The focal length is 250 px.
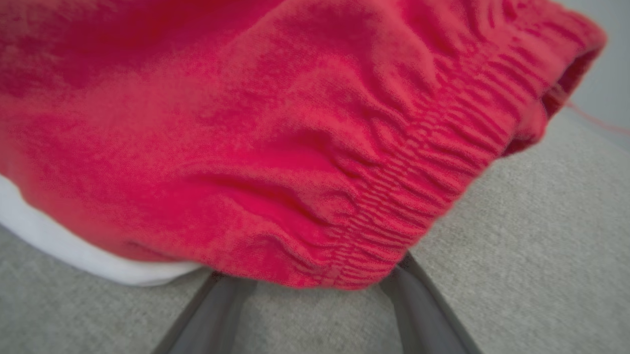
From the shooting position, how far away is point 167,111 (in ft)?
0.311

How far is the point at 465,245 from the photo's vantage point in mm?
106

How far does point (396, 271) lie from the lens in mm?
76

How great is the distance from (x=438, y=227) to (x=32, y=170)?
0.527ft

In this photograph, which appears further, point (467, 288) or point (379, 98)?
point (467, 288)

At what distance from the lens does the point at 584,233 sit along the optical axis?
121mm

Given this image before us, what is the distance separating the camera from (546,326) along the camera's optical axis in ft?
0.288

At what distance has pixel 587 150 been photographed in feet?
0.585

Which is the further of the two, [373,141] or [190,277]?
[190,277]

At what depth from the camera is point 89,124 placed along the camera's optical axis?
9.4 cm

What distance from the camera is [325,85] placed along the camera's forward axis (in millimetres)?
69

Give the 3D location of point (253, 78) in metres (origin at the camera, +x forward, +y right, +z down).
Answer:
(0.081, -0.020, -0.031)

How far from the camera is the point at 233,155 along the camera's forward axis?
8.0cm

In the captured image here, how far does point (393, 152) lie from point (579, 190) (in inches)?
6.39

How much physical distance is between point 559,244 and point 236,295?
0.482ft

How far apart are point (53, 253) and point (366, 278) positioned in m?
0.109

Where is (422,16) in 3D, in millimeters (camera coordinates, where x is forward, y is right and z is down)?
(61, 25, -38)

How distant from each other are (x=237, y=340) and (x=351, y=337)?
0.037m

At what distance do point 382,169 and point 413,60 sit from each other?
2.7cm

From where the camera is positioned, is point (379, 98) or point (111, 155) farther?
point (111, 155)

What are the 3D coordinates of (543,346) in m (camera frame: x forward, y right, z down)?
(0.083, 0.084, 0.062)
